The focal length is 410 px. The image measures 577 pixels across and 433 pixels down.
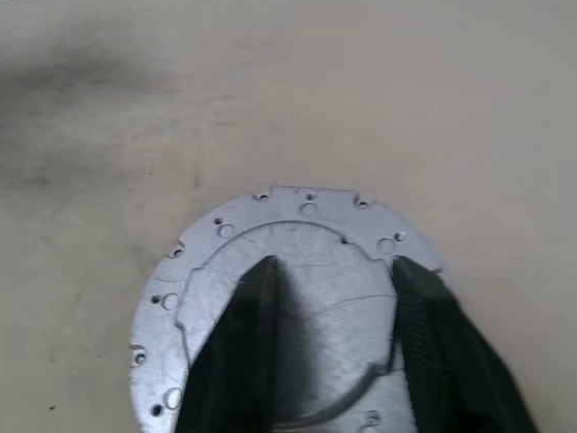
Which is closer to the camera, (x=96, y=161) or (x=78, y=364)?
(x=78, y=364)

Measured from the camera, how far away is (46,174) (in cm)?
18.7

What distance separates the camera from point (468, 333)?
0.07m

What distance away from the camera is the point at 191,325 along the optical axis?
10.0 cm

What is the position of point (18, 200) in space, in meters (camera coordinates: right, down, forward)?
(-0.121, -0.007, 0.180)

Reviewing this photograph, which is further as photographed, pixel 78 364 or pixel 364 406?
pixel 78 364

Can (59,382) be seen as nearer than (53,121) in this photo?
Yes

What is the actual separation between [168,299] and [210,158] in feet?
0.30

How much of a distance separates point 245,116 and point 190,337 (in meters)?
0.12

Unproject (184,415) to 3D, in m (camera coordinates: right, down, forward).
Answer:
(-0.016, 0.031, 0.063)

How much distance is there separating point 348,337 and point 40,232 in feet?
0.47

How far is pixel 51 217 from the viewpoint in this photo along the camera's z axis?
0.569 feet

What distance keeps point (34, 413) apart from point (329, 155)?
14.0cm

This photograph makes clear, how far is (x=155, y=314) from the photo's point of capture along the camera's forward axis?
4.08 inches

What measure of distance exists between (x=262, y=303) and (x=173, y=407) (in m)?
0.03

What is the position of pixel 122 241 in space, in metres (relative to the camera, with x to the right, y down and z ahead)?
(-0.066, 0.010, 0.163)

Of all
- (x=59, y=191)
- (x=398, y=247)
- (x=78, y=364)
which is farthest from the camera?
(x=59, y=191)

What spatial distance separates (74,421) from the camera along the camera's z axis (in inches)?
4.87

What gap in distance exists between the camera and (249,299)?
84 mm

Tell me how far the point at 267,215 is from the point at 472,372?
65mm

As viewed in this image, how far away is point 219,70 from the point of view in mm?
212

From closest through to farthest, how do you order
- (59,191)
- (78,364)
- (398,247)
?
1. (398,247)
2. (78,364)
3. (59,191)

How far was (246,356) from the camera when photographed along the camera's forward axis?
0.234 ft
